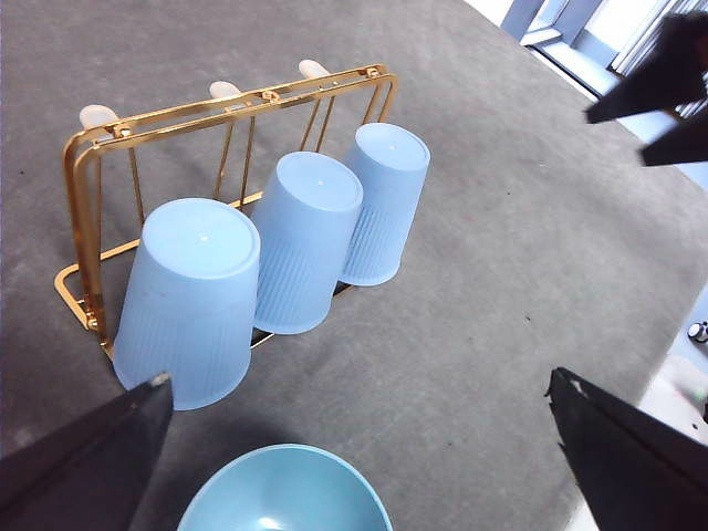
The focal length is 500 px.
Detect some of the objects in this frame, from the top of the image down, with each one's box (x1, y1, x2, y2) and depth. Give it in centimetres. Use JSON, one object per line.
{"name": "gold metal cup rack", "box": [54, 64, 397, 358], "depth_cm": 37.4}
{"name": "light blue cup", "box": [340, 123, 430, 285], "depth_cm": 34.2}
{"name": "light blue cup", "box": [251, 152, 363, 334], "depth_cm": 29.4}
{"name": "light blue cup", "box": [114, 198, 260, 409], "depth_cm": 25.1}
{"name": "light blue cup", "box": [178, 445, 393, 531], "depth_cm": 31.2}

